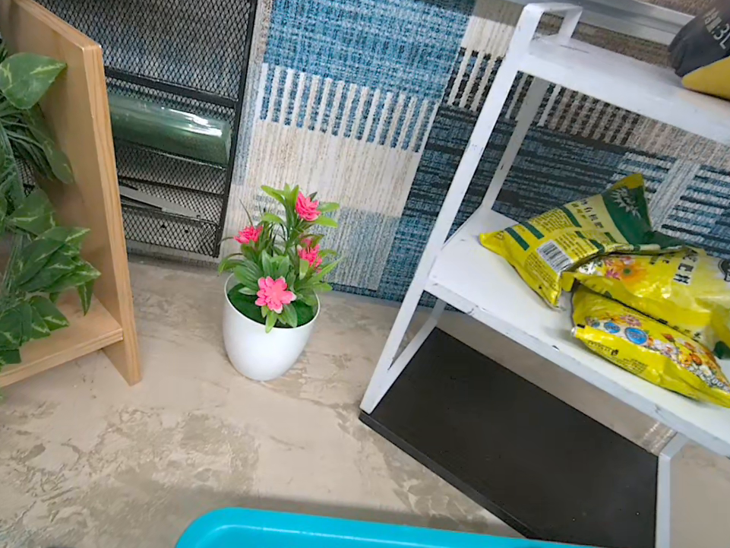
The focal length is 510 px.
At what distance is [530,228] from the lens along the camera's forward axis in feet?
1.596

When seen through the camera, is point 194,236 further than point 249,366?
Yes

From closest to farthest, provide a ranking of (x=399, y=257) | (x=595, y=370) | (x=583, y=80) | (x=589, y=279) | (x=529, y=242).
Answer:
1. (x=583, y=80)
2. (x=595, y=370)
3. (x=589, y=279)
4. (x=529, y=242)
5. (x=399, y=257)

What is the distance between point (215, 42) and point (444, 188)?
0.324 m

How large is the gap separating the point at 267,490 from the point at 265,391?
0.110m

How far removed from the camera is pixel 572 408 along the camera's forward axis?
2.088 feet

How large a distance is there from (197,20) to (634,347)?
1.630 ft

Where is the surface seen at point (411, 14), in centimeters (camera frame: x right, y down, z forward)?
(4.6, -26.1, 56.5)

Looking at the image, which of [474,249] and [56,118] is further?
[474,249]

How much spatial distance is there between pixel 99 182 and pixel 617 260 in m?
0.404

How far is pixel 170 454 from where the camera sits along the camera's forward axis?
0.434m

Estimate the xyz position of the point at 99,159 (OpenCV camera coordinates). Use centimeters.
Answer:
(-18.6, -7.5, 33.6)

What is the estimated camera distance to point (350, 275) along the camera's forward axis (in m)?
0.729

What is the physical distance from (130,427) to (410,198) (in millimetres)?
423

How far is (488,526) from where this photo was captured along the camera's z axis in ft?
1.570

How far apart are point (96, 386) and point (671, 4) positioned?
0.688 m

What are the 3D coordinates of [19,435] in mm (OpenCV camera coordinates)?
(-297, 130, 401)

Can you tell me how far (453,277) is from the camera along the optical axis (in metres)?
0.457

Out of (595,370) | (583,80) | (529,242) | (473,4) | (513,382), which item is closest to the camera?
(583,80)

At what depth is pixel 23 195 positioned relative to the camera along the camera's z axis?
0.328 meters

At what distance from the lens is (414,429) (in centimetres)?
53.4

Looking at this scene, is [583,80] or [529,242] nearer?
[583,80]

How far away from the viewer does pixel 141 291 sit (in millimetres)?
593
